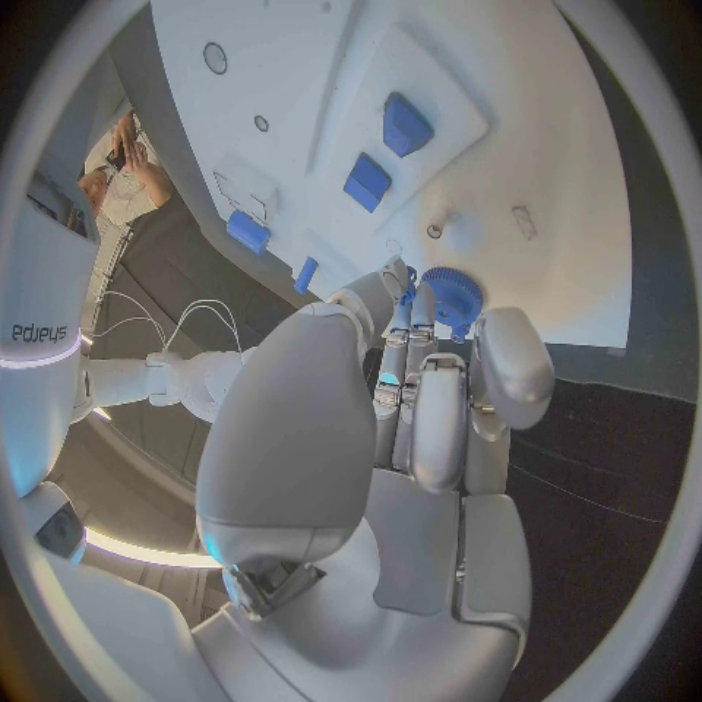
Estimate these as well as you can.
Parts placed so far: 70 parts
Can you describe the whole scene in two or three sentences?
A silvery robot hand reaches toward a white work surface that holds several blue parts, including blocky pieces and a round toothed one. To the left are white robot body parts with glowing light strips, and a person is visible in the background. Dark areas surround the work surface.

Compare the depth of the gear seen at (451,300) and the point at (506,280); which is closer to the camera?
the point at (506,280)

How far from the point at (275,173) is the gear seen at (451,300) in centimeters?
17.5 centimetres

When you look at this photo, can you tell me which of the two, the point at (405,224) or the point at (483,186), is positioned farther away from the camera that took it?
the point at (405,224)

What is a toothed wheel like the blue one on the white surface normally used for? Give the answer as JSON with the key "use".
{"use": "transmitting rotation by meshing with other toothed parts"}

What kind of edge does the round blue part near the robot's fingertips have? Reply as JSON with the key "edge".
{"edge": "toothed"}

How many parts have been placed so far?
So far, 70 parts have been placed.

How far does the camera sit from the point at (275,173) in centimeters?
14.3 centimetres

